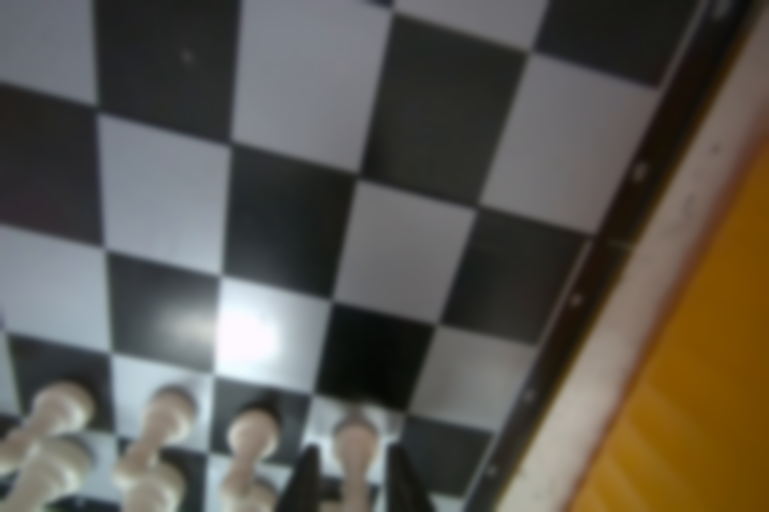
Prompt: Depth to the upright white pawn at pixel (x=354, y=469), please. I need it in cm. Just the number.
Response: 9.3

